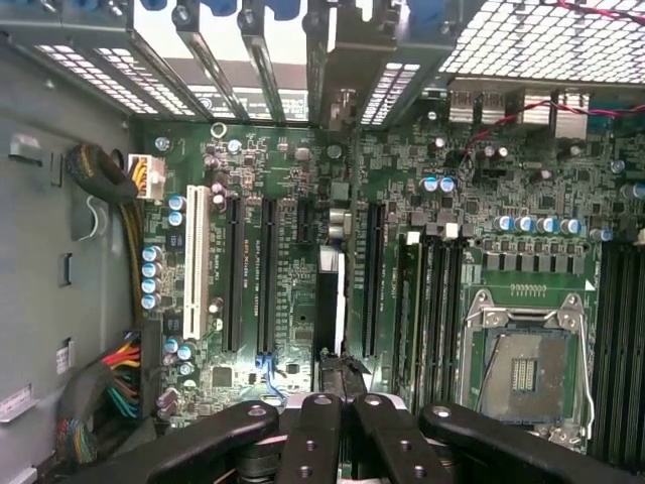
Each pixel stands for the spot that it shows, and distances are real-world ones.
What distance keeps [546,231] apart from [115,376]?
0.246m

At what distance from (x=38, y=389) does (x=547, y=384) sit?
26.6cm

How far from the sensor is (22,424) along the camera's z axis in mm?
150

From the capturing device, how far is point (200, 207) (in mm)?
220

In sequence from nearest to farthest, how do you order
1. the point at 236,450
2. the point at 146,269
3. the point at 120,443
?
the point at 236,450 → the point at 120,443 → the point at 146,269

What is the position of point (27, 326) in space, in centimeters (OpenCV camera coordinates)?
(-11.4, 3.1, 15.2)

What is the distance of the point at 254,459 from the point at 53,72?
0.161 meters

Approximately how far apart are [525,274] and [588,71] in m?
0.113

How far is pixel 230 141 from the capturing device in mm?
231

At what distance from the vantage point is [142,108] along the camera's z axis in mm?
206

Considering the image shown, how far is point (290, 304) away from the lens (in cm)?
23.5

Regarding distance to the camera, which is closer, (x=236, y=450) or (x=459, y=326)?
(x=236, y=450)

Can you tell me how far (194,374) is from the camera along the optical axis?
0.775 ft

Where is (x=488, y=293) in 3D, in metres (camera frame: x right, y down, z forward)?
(0.100, 0.028, 0.237)

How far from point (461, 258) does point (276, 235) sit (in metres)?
0.109

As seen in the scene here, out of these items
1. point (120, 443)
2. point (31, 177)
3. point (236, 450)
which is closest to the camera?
point (236, 450)

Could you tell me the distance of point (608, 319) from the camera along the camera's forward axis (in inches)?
9.42

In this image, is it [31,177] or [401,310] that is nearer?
[31,177]

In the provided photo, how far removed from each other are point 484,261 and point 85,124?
224 millimetres

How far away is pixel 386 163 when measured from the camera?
234 mm

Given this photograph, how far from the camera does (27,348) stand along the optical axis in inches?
6.01

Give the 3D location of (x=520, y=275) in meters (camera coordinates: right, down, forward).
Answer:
(0.120, 0.018, 0.237)

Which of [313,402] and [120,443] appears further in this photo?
[120,443]
